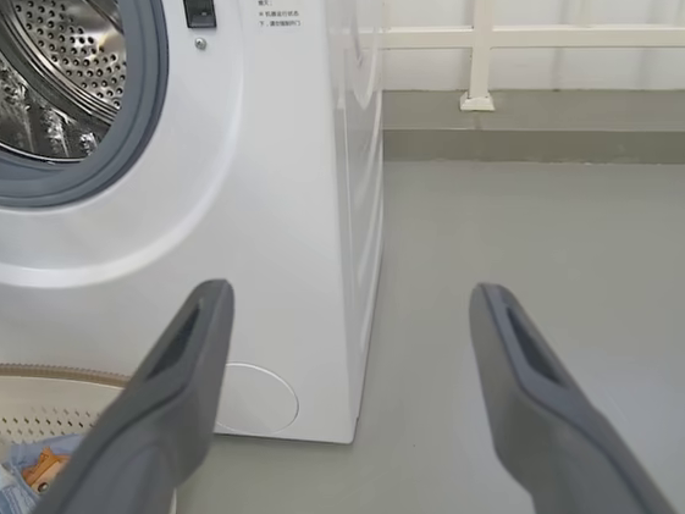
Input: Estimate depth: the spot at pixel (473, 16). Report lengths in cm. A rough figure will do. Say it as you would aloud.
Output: One hundred twenty centimetres.
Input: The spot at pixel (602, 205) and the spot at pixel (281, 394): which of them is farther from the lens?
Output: The spot at pixel (602, 205).
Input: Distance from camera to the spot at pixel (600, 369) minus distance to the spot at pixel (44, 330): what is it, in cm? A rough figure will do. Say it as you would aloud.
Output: Fifteen centimetres.
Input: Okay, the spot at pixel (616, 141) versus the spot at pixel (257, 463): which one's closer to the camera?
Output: The spot at pixel (257, 463).
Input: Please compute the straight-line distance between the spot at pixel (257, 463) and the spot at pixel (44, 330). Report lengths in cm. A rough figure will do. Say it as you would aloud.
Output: Twenty-five centimetres.
